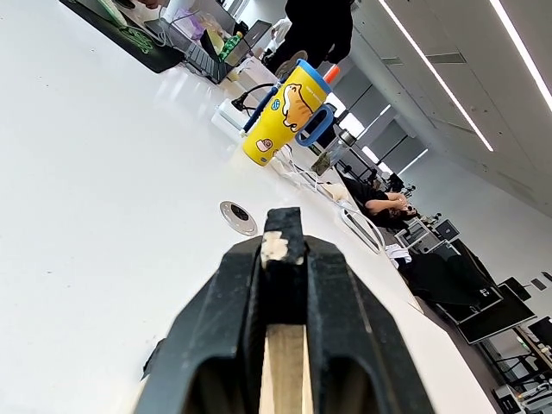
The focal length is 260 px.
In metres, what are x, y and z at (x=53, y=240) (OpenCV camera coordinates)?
(-0.138, 0.009, 0.158)

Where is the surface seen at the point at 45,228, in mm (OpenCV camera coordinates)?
(-144, 2, 159)

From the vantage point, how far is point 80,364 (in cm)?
12.7

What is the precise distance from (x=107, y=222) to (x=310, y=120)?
46.6 cm

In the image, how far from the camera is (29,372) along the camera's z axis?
112 millimetres

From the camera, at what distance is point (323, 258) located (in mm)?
73

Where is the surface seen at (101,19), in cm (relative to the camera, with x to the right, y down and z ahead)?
(-35.1, -40.1, 50.3)

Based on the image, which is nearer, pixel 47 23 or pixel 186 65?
pixel 47 23

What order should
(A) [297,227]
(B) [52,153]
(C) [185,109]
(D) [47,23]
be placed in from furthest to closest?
1. (C) [185,109]
2. (D) [47,23]
3. (B) [52,153]
4. (A) [297,227]

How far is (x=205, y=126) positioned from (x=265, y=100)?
150mm

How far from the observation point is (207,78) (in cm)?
80.9

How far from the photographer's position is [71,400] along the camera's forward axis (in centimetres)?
11.5

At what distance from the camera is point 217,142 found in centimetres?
47.6

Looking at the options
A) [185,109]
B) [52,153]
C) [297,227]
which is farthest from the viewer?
[185,109]

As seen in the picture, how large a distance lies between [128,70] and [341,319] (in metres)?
0.524

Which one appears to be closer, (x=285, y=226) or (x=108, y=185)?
(x=285, y=226)

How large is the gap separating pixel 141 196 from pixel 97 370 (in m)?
0.152

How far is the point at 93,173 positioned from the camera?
0.219 metres

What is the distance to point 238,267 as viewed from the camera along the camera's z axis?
7.1 centimetres

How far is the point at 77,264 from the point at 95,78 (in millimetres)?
292

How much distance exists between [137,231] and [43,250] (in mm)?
63

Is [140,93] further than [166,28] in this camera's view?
No

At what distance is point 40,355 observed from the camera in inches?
4.66
